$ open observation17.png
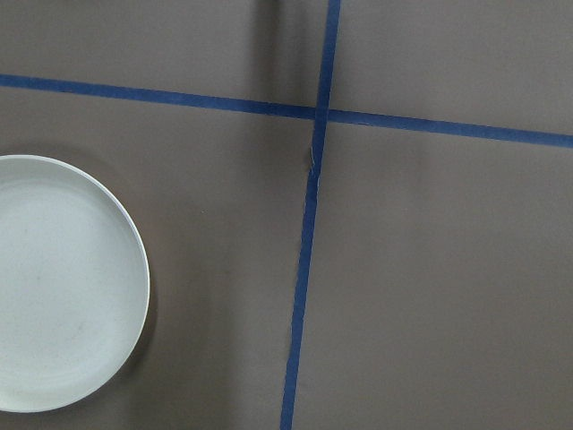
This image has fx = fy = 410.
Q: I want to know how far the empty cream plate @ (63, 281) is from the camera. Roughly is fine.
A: Maybe 35 centimetres.
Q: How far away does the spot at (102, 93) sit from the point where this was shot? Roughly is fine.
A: Its depth is about 34 centimetres.
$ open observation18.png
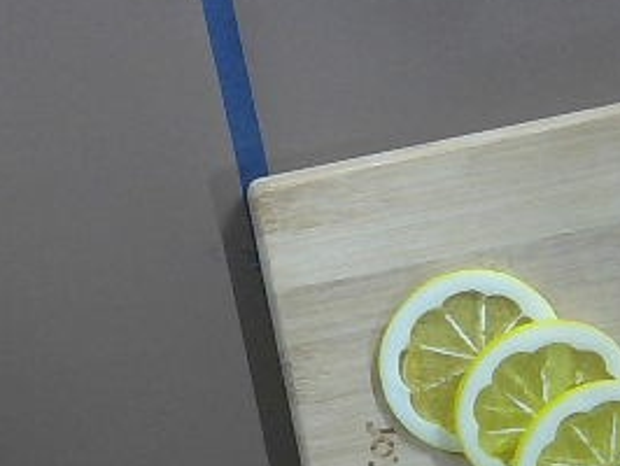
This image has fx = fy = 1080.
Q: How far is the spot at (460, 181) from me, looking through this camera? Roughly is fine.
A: That's 36 centimetres.
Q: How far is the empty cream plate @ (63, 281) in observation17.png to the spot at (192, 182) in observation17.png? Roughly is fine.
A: I'd say 14 centimetres.
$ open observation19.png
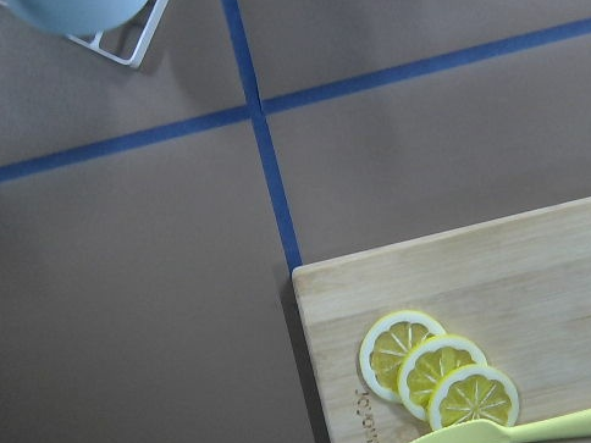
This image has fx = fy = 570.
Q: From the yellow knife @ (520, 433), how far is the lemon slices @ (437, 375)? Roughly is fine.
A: Roughly 7 centimetres.
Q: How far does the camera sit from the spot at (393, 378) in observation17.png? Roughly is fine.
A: Somewhere near 35 centimetres.
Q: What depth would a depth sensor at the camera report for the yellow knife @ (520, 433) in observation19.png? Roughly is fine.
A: It's about 36 centimetres away.
